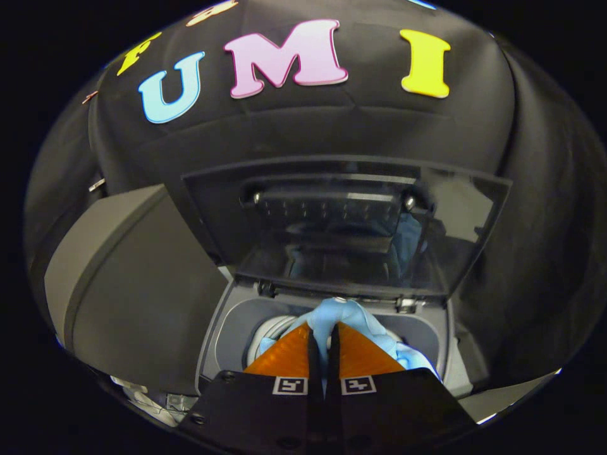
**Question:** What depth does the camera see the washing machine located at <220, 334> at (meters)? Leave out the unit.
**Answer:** 0.27

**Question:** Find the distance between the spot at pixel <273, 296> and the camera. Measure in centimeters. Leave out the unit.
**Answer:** 34

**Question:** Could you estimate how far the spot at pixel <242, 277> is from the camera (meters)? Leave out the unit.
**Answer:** 0.35

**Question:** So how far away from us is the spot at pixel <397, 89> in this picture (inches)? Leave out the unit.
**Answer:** 16

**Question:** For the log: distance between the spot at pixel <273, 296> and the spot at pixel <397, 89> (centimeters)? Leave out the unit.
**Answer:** 68

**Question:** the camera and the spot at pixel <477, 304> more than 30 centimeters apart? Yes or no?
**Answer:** Yes.

